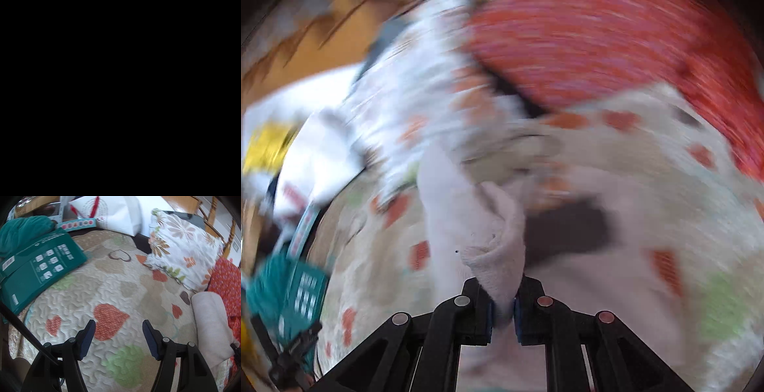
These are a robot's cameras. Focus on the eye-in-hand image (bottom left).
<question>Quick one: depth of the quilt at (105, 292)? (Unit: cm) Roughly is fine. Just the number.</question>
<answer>26</answer>
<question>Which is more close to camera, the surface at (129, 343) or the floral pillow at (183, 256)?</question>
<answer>surface at (129, 343)</answer>
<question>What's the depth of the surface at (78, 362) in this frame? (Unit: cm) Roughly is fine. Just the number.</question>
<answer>13</answer>
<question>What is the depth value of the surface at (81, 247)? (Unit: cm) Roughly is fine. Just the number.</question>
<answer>33</answer>
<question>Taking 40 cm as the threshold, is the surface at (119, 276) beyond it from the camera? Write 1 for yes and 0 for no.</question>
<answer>0</answer>
